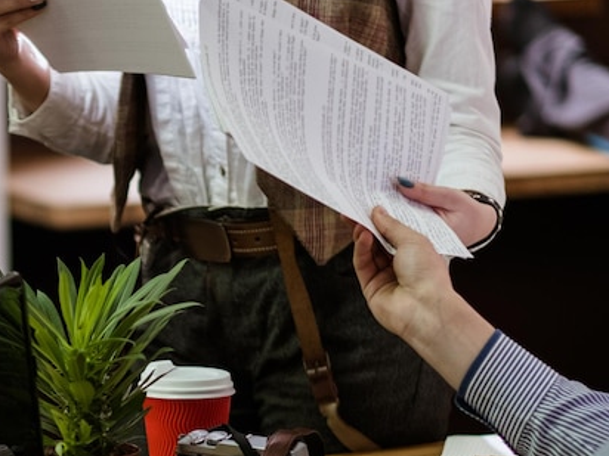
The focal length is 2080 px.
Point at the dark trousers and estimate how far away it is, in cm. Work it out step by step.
Location: (275, 351)
Endpoints: (145, 272), (447, 422)
Size in pixels = √((447 − 145)² + (422 − 272)²) = 337 px
Physical size ≈ 36.4 cm
Distance = focal length × physical size / size in pixels = 2080 × 36.4 / 337 = 224.7 cm
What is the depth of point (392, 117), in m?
1.846
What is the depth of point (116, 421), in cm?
182.8
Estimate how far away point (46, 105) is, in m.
2.316
